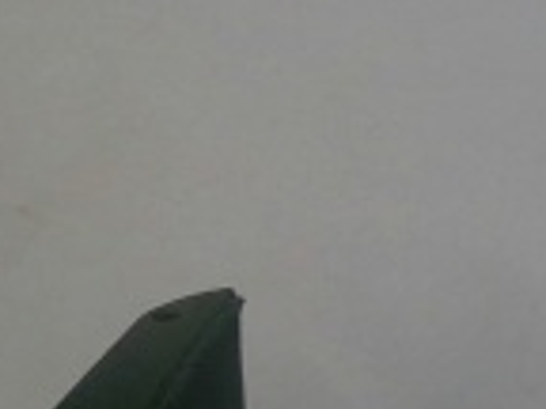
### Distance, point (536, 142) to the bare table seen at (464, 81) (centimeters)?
~2.7 cm.

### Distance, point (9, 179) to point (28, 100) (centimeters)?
~2.7 cm.

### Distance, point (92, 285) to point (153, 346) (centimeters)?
~8.5 cm.

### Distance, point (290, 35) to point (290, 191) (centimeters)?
~5.6 cm.

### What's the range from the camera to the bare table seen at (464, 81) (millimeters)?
~196 mm.

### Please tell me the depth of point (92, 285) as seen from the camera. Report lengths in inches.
~6.6 in.

